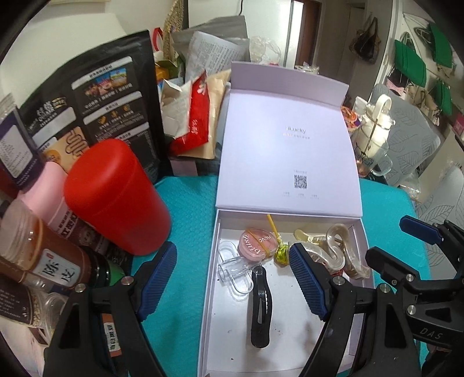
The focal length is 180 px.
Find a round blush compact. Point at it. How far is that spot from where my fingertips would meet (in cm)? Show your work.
Where the fingertips would meet: pixel (230, 242), depth ≈ 13.1 cm
Round blush compact: pixel (257, 244), depth ≈ 23.4 cm
Ahead = object depth - fingertip depth = 23.4 - 13.1 = 10.3 cm
Right of the fingertips ≈ 3.6 cm
Down from the fingertips ≈ 3.0 cm
Straight-line distance = sqrt(ahead^2 + right^2 + down^2) = sqrt(10.3^2 + 3.6^2 + 3.0^2) = 11.3 cm
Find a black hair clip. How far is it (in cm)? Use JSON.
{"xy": [261, 292], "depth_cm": 19.5}
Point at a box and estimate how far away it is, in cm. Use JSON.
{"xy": [287, 161], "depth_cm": 24.0}
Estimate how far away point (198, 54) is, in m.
0.31
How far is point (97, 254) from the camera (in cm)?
17.8
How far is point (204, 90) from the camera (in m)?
0.26
